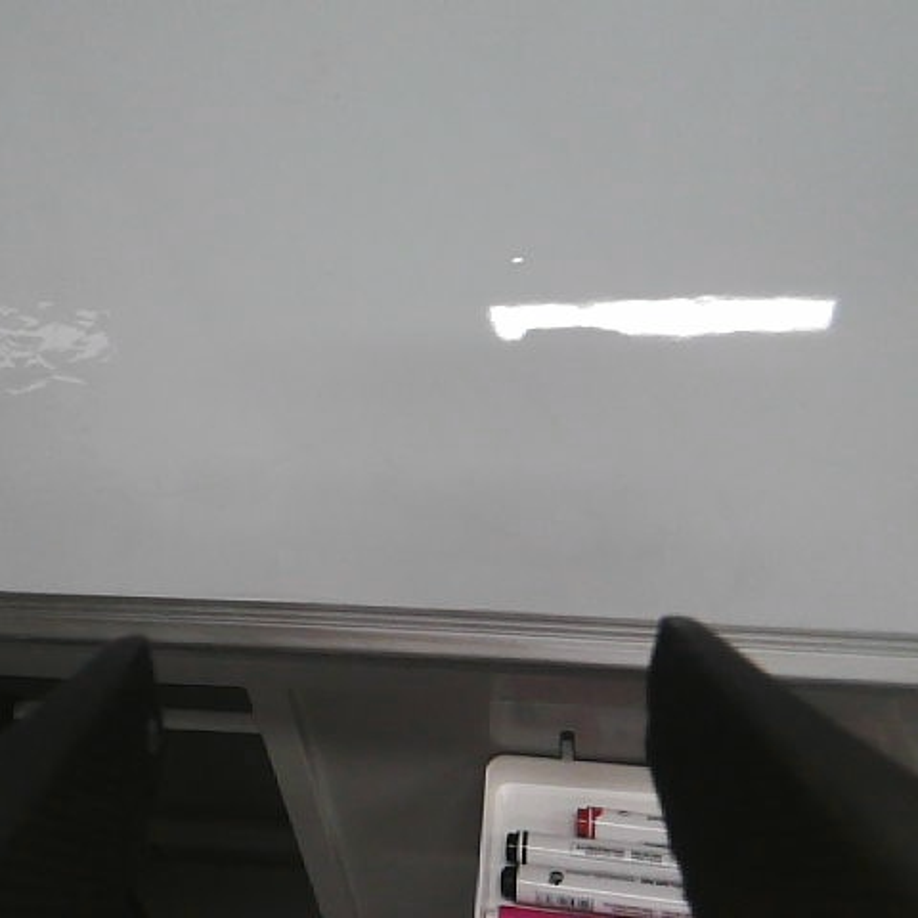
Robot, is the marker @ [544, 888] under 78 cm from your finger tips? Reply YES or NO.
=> YES.
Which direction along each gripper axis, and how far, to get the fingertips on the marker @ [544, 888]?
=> 6.5 cm right, then 26.8 cm down, then 22.7 cm forward.
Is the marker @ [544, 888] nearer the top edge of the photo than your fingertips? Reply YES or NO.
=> NO.
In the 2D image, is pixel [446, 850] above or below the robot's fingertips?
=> Below.
